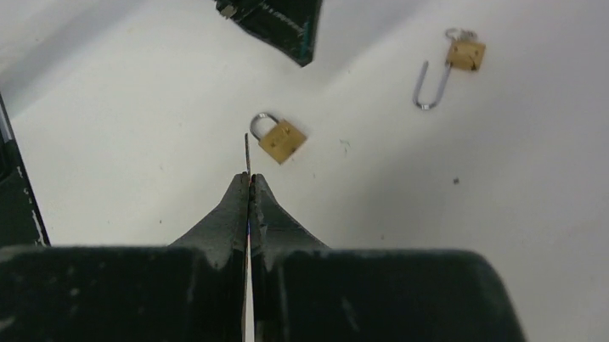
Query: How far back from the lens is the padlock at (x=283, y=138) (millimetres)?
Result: Approximately 361 millimetres.
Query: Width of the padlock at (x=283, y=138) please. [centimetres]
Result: Approximately 3.6 centimetres.
